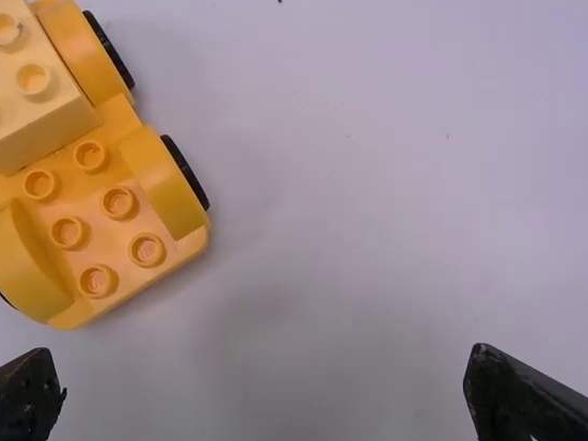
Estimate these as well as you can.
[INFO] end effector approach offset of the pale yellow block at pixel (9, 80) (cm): 4.0
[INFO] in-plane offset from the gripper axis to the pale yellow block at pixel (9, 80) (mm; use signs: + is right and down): [-65, -58]
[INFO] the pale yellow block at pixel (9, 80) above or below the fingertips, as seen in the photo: above
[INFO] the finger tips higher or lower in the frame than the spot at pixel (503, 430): higher
